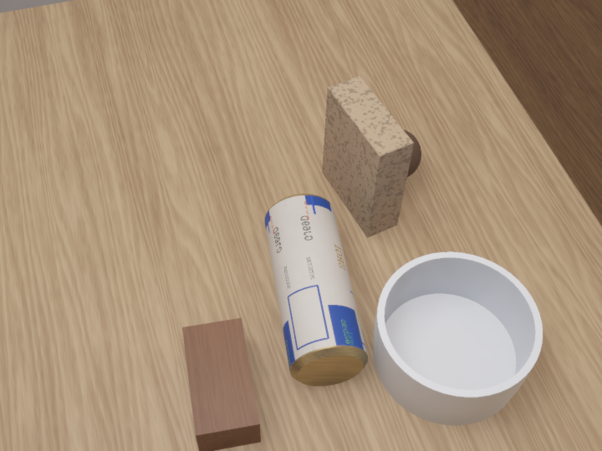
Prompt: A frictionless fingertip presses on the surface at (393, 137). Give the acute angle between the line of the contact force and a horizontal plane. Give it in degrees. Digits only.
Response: 90

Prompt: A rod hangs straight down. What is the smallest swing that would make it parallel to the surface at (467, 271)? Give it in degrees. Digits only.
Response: 1

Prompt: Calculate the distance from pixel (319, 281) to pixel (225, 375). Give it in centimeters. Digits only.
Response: 8.8

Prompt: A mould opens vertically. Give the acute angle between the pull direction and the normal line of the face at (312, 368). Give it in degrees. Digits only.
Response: 90

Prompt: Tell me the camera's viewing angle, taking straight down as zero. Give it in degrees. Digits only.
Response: 36

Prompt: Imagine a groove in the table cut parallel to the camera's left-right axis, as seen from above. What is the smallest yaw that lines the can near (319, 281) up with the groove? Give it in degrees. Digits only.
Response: 81

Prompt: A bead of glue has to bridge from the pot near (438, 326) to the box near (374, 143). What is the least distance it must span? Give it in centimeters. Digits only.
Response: 5.9

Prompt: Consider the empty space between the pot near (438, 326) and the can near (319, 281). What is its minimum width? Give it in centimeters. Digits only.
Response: 0.7

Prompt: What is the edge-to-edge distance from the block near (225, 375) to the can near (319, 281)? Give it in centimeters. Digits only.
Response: 2.6

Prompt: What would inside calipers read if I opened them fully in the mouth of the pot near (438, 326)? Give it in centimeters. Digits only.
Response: 9.9

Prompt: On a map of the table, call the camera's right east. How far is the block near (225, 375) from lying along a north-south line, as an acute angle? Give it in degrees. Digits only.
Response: 13

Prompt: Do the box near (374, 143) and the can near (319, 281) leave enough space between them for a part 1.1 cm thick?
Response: yes

